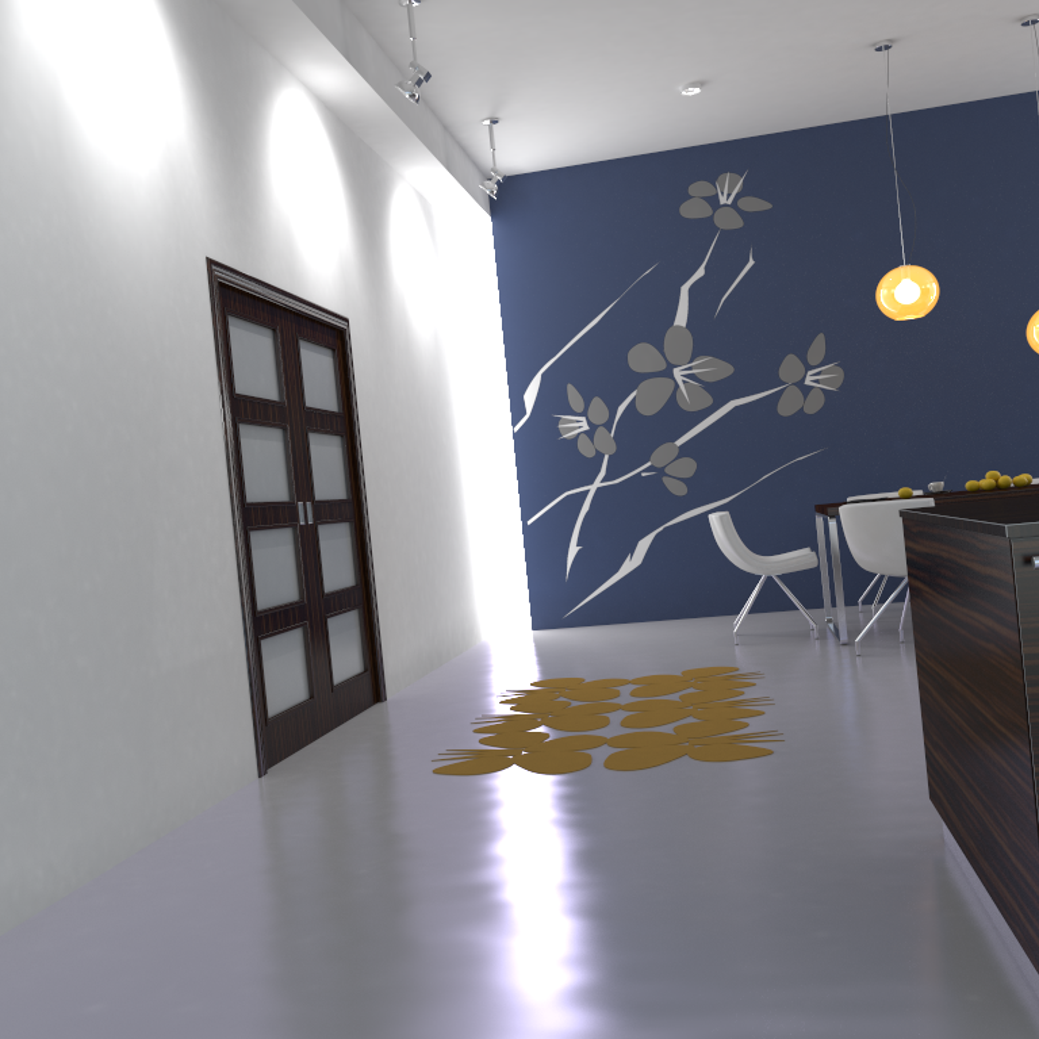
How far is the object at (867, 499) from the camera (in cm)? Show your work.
Opposite edges: (846, 499), (894, 497)
Real span ≈ 28.7 cm
Span in the image = sqrt((894 - 846)^2 + (499 - 497)^2) = 48 px
Focal length ≈ 1200 px
Distance = focal length * real span / span in the image = 1200 * 28.7 / 48 = 717.5 cm
